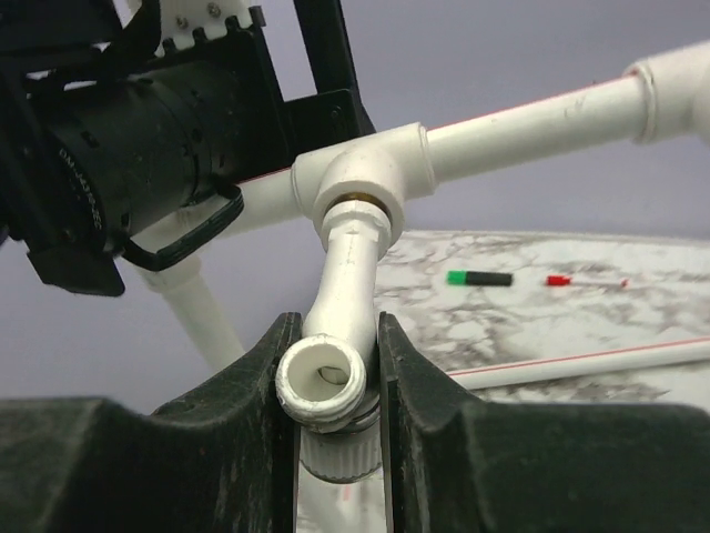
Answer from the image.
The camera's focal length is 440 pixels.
Estimate depth: the white pipe at (600, 113). (in centimeters)

16.5

How wide is the white pipe at (600, 113) where the fingers would close on it? (in centimeters)

2.3

